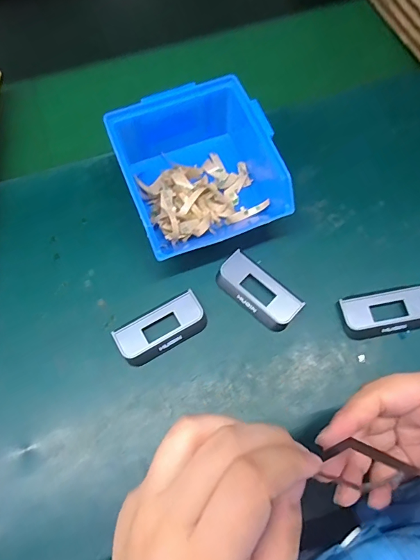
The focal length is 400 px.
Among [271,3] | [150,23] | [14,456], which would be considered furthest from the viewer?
[150,23]

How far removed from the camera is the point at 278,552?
172 mm

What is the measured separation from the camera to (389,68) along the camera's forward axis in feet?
1.493

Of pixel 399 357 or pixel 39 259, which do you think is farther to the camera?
pixel 39 259

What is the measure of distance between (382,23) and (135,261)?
16.22 inches

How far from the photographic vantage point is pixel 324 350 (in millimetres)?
331

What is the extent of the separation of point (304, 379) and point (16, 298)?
0.249 m

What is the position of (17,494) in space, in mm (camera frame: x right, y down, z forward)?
(-141, 157, 293)

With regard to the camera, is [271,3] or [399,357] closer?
[399,357]

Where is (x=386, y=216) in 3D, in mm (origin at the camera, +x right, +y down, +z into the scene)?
(163, -59, 374)

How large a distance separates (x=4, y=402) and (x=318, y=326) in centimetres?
26.1

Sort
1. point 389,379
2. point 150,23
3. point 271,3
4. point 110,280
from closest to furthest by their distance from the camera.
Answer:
point 389,379
point 110,280
point 271,3
point 150,23

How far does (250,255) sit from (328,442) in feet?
0.587

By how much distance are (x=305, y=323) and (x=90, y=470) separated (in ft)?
0.669

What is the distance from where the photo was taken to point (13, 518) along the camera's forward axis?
28.7cm

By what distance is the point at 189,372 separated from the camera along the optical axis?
0.327 m

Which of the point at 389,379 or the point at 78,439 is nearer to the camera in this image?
the point at 389,379

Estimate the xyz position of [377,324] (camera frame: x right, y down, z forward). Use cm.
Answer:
(13.8, 3.7, 33.1)

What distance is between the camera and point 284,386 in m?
0.321

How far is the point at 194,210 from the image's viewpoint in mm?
364

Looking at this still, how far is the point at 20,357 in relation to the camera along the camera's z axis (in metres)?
0.330

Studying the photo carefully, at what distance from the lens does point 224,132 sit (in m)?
0.404
